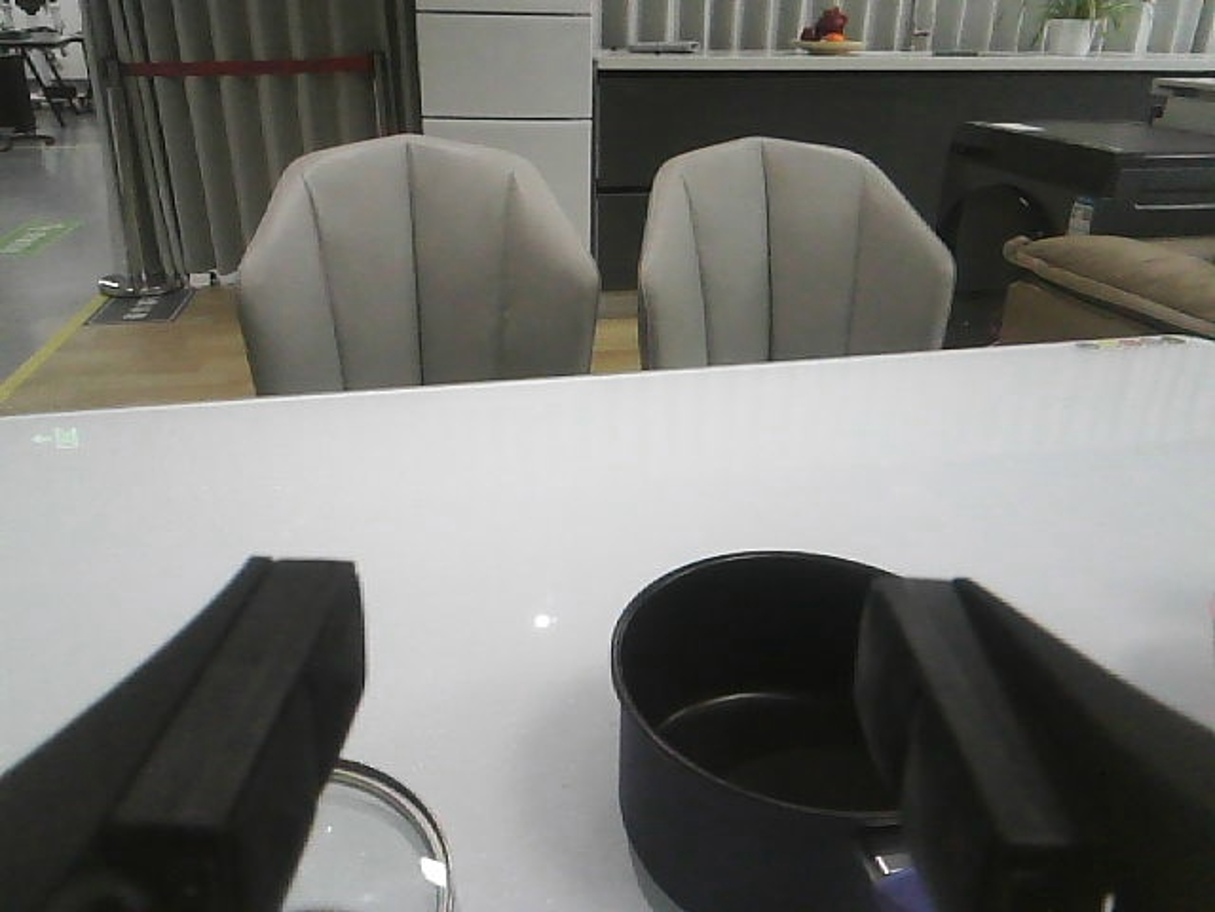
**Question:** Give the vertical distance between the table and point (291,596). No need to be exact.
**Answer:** It's 27 centimeters up.

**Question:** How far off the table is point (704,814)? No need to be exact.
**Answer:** It's 7 centimeters up.

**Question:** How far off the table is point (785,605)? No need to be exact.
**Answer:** It's 7 centimeters up.

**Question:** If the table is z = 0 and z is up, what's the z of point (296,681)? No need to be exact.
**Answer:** Its height is 27 centimeters.

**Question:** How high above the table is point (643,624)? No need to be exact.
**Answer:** It's 8 centimeters up.

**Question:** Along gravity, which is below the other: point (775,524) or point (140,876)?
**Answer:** Point (775,524) is lower.

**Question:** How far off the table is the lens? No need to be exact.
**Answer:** The camera is at 34 centimeters.

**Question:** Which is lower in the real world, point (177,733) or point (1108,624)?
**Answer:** Point (1108,624) is lower.

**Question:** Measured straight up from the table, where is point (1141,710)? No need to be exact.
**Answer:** It's 28 centimeters up.

